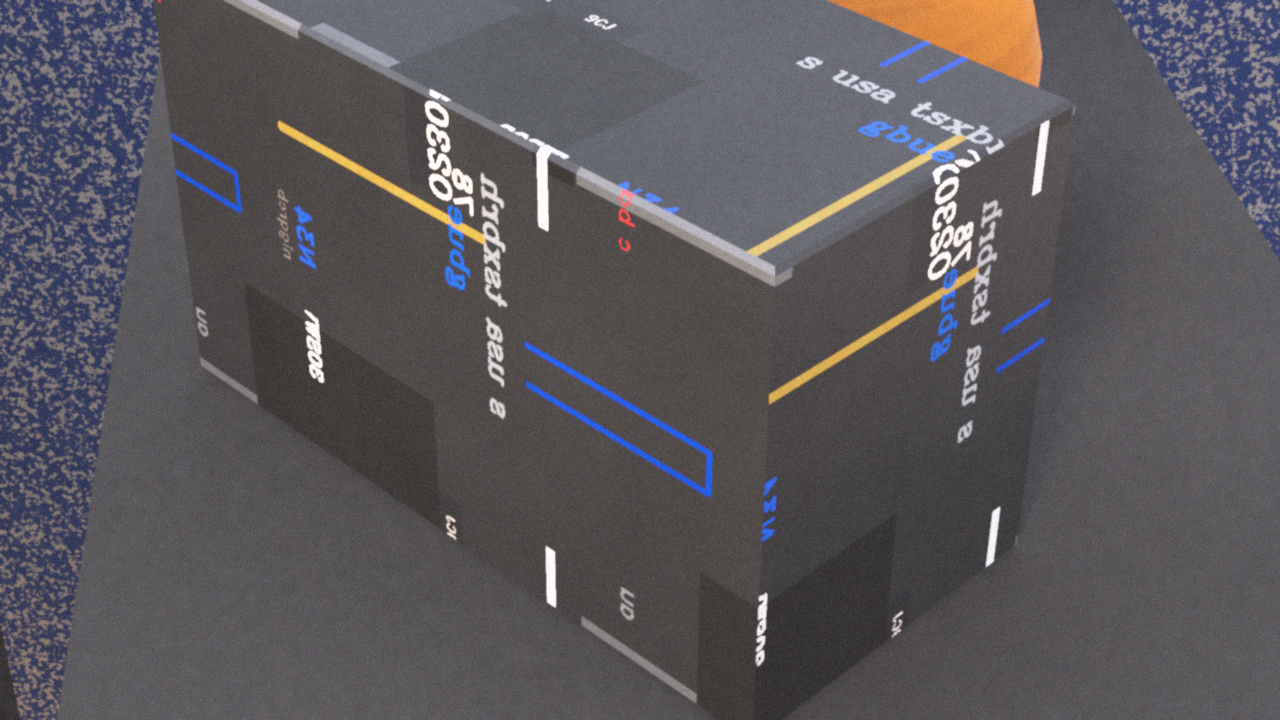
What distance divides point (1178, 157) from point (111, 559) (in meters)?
0.232

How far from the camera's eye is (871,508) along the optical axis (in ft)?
1.027

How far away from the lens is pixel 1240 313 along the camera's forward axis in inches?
16.09

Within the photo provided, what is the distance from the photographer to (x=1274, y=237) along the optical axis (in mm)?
919

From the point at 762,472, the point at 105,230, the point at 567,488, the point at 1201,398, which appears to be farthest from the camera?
the point at 105,230

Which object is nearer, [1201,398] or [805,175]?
[805,175]

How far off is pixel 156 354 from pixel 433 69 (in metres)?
0.108

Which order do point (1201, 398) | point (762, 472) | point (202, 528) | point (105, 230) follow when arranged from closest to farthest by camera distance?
point (762, 472)
point (202, 528)
point (1201, 398)
point (105, 230)

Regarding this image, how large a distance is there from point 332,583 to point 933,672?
0.093 m

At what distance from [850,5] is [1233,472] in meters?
0.101

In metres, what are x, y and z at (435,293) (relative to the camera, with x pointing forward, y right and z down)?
(0.327, -0.030, -0.010)

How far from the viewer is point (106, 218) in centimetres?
94.0

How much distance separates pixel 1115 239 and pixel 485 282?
0.527 ft

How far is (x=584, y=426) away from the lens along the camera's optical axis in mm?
314

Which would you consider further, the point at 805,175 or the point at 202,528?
the point at 202,528

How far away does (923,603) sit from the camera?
1.107 ft

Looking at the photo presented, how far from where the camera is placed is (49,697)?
110.2 centimetres

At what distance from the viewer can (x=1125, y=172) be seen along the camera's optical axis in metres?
0.451

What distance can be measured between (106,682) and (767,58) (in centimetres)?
13.2

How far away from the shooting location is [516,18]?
0.327 metres

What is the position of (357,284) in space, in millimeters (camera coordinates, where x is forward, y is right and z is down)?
(342, -43, -12)

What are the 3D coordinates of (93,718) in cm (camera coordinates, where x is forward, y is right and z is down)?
(32.0, -7.9, 5.2)
